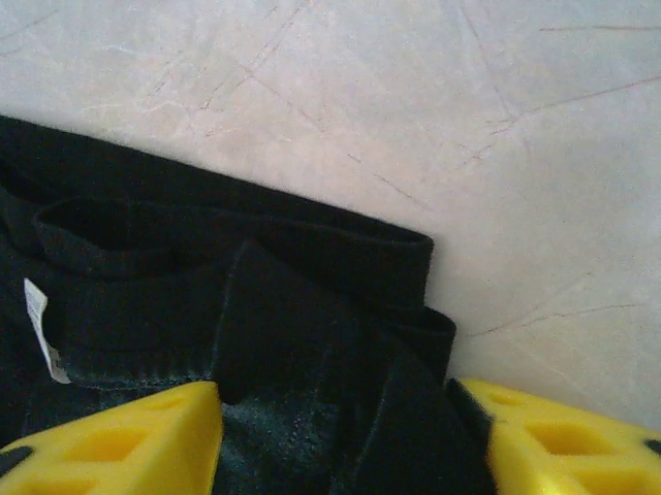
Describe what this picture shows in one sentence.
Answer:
Two yellow gripper fingers are at the bottom of the view, near a folded black garment with a small white tag, lying on a pale surface with thin reddish-brown lines.
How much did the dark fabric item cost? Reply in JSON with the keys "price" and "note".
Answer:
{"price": null, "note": "The price can't be told from the photo."}
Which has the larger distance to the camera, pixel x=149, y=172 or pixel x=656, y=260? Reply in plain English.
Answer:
Probably pixel x=149, y=172.
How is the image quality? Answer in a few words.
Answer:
Grainy and somewhat soft.
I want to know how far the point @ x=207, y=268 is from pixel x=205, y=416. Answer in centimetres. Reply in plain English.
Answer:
Somewhere around 4.7 centimetres.
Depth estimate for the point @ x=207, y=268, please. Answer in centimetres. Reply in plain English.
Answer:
Maybe 12.1 centimetres.
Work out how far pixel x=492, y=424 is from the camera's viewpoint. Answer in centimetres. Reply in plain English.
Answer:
Roughly 7.0 centimetres.
